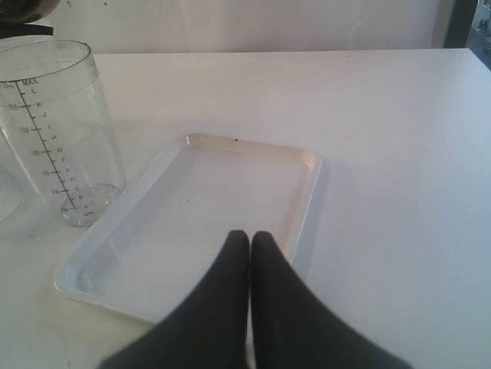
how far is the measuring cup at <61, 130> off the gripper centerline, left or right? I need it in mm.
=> 134 millimetres left
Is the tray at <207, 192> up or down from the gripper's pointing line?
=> Down
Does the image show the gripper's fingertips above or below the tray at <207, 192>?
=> Below
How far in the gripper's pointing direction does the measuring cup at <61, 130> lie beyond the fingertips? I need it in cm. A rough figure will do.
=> Approx. 17 centimetres
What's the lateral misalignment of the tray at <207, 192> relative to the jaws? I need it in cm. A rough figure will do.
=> 3 centimetres left
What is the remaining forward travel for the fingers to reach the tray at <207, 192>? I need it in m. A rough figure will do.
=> Approx. 0.23 metres
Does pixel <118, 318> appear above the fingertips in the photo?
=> No
